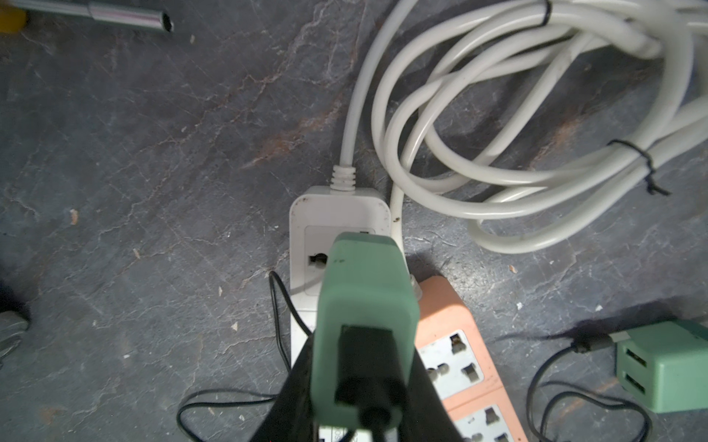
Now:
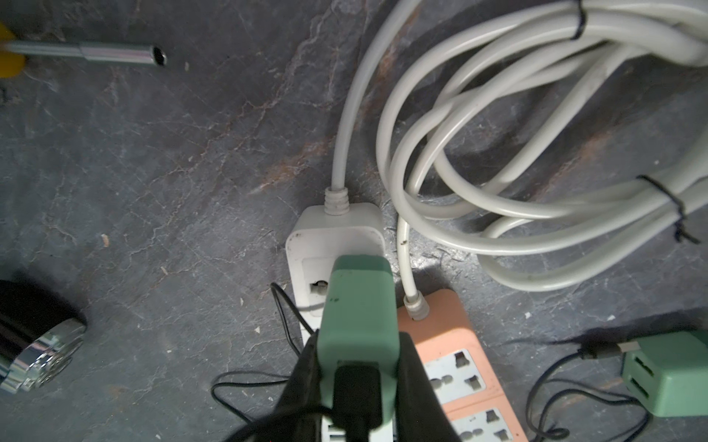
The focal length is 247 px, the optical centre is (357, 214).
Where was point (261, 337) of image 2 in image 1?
[238, 336]
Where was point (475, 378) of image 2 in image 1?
[472, 367]
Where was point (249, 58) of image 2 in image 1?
[254, 35]
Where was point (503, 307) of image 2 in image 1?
[495, 296]
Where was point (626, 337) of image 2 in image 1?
[615, 329]
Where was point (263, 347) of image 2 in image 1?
[239, 348]
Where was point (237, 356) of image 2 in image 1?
[208, 361]
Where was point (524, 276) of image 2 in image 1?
[516, 238]
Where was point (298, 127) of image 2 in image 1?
[296, 102]
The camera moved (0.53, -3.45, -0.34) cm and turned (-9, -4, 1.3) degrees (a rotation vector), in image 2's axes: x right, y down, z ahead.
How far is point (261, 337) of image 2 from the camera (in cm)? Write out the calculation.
Match in image 1: (238, 336)
Lens distortion: small, but non-square pixels can throw off triangulation
Estimated depth ≈ 18.0 cm
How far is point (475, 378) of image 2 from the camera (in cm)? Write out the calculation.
Match in image 1: (472, 367)
Lens distortion: small, but non-square pixels can throw off triangulation
Estimated depth ≈ 14.9 cm
